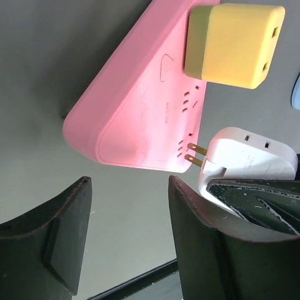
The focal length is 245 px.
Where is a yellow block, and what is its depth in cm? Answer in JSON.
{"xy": [234, 44], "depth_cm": 12.7}
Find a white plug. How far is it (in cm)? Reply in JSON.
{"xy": [249, 157], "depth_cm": 15.9}
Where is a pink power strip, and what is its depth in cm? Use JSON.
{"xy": [131, 119], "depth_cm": 13.8}
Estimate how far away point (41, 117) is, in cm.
15.5
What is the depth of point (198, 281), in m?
0.080
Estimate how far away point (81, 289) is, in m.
0.282
